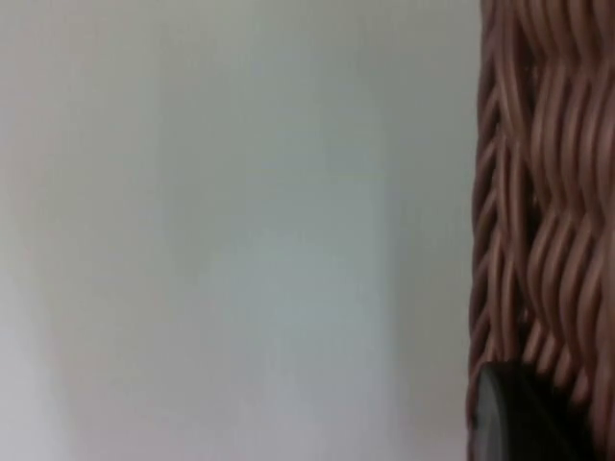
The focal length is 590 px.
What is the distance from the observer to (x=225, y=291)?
0.234 meters

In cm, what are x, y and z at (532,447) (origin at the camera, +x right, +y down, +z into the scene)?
(4.0, 3.8, 10.8)

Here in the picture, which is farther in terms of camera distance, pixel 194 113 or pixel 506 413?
pixel 194 113

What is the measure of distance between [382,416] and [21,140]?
193mm

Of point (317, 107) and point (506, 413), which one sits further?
point (317, 107)

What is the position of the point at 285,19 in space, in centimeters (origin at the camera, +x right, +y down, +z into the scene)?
(-1.0, -8.7, 23.2)

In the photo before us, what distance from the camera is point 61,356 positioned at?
0.210 meters

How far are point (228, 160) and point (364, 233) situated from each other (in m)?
0.071

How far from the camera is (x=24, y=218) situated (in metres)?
0.199

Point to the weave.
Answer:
(542, 192)

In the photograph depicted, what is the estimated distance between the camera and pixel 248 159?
0.232 metres

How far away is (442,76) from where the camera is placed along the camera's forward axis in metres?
0.270

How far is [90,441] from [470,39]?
0.234m

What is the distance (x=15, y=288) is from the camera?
200 millimetres

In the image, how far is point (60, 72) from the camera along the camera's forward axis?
19.7 centimetres

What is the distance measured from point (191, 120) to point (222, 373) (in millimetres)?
101

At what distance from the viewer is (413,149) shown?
26.8 cm

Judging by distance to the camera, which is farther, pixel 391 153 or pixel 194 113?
pixel 391 153
